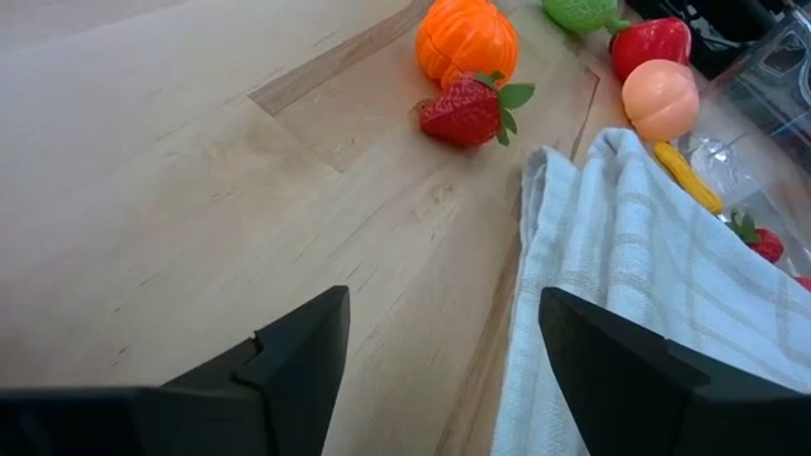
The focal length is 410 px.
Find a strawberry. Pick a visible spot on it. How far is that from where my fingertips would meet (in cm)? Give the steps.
Where the fingertips would meet: at (446, 304), depth ≈ 11.0 cm
Strawberry: at (465, 118), depth ≈ 17.5 cm
Forward = object depth − fingertip depth = 17.5 − 11.0 = 6.5 cm
Right of the fingertips ≈ 1.4 cm
Down from the fingertips ≈ -6.8 cm
Distance = √(forward² + right² + down²) = √(6.5² + 1.4² + (-6.8)²) = 9.5 cm
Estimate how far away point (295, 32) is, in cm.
17.5
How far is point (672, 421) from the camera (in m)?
0.06
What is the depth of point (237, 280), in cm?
11.3
